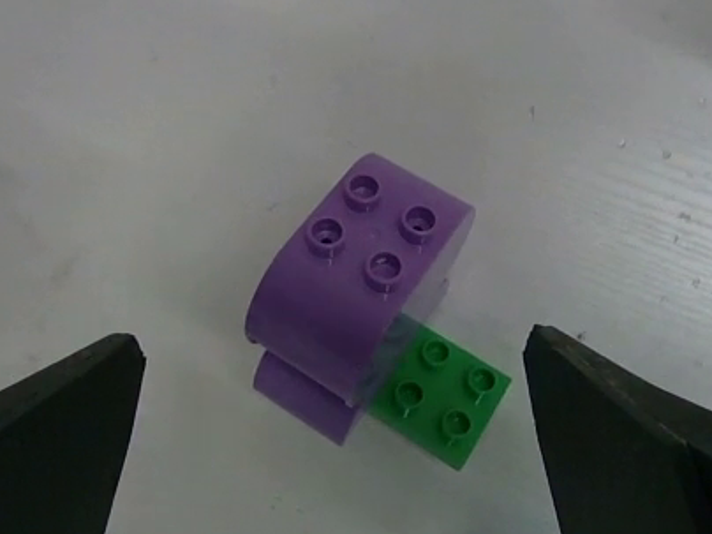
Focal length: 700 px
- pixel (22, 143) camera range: 26.4 centimeters.
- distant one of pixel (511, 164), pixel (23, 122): Pixel (23, 122).
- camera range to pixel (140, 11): 25.8 centimeters.
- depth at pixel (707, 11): 21.5 centimeters.
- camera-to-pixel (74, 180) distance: 25.8 centimeters.
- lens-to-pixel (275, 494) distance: 23.4 centimeters.
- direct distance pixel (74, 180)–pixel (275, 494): 13.6 centimeters.
